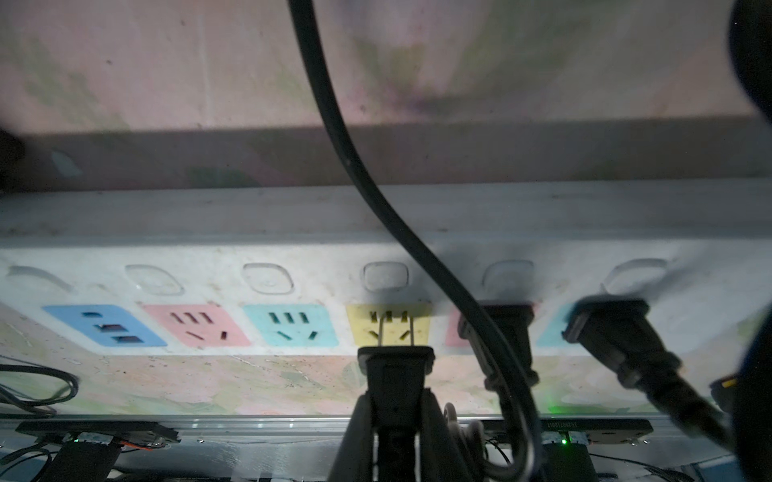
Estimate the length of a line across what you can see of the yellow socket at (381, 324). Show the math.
Physical span ≈ 3.1 cm
Opposite edges: (350, 325), (430, 323)
Span in the image = √((430 − 350)² + (325 − 323)²) = 80 px
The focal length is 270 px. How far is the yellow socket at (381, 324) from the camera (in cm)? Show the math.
Depth = focal length × physical span / span in the image = 270 × 3.1 / 80 = 10.5 cm
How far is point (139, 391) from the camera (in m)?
0.271
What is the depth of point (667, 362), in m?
0.083
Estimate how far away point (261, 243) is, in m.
0.082
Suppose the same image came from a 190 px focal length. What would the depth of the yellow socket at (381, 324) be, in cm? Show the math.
Depth = focal length × physical span / span in the image = 190 × 3.1 / 80 = 7.4 cm
